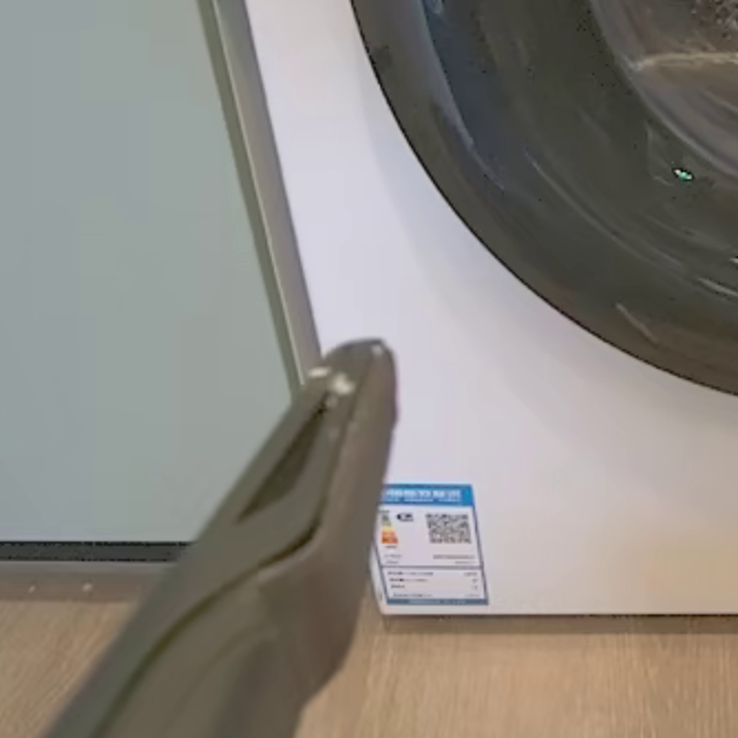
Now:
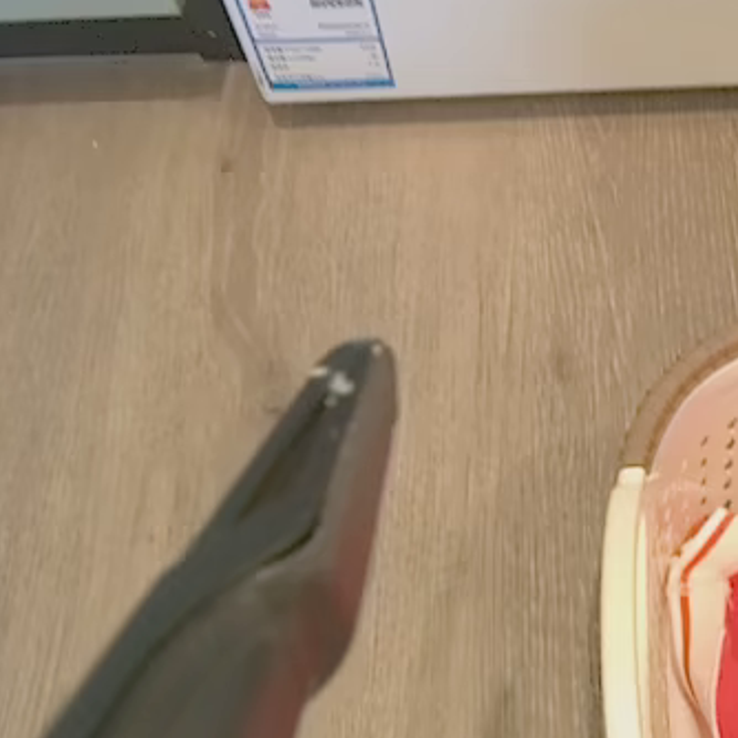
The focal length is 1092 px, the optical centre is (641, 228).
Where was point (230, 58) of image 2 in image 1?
[355, 569]
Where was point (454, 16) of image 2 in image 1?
[543, 551]
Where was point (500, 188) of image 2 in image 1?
[571, 700]
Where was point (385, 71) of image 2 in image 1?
[482, 592]
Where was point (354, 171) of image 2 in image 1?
[448, 678]
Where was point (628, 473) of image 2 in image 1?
out of view
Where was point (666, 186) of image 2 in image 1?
[715, 705]
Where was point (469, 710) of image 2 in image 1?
out of view
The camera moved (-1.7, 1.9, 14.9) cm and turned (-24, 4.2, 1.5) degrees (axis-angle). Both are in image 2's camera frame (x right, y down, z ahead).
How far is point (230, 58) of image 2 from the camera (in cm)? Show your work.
In image 1: (355, 569)
Lens distortion: small
With the camera's turn undone = (355, 569) rotated by (24, -4.2, -1.5) degrees = (283, 111)
Parallax in x = 283 - 230 = 53 px
Pixels from centre = 283 - 641 = -358 px
Depth = (focal length · move right - pixels from centre · move ahead) / parallax = (1092 · (-1.7) - (-358) · 14.9) / 53 = (-1856.4 - (-5334.2)) / 53 = 3477.8 / 53 = 65.6 cm
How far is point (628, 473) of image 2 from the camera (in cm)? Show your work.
In image 1: out of view, so can't triangulate
Depth ≈ 33.7 cm
